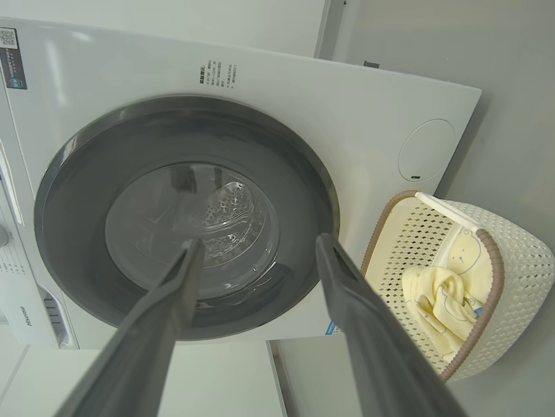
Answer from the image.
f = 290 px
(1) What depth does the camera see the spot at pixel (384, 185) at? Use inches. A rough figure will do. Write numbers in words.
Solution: twenty inches
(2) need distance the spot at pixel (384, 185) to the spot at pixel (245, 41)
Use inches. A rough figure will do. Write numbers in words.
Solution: twenty-six inches
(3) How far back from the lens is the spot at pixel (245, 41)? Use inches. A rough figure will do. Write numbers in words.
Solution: thirty-four inches
